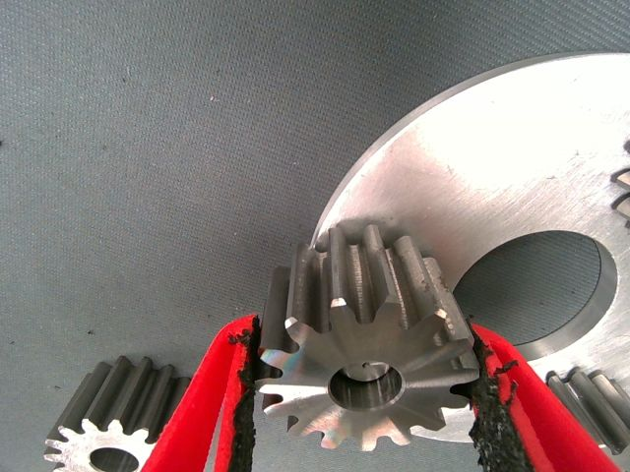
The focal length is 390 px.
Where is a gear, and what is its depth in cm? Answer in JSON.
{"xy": [375, 322], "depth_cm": 7.4}
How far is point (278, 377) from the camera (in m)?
0.081
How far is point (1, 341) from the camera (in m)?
0.132
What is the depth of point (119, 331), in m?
0.131
